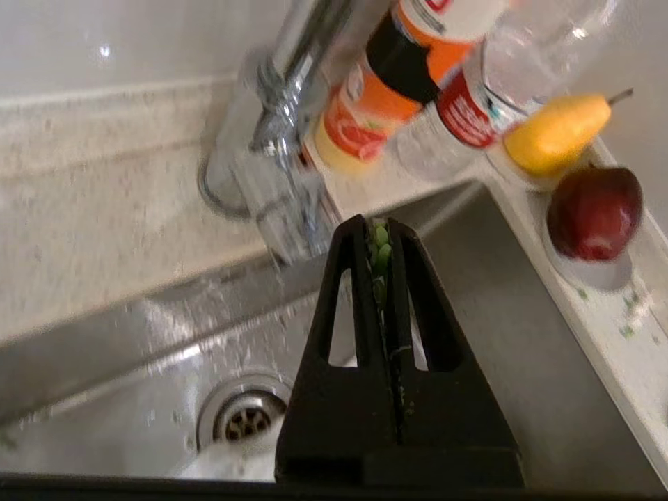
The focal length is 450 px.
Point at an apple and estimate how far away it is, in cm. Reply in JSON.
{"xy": [592, 211], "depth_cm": 39.2}
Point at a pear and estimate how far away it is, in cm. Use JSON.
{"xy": [554, 132], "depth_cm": 40.8}
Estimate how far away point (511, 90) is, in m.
0.298
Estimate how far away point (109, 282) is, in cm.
26.6
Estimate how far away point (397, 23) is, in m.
0.248
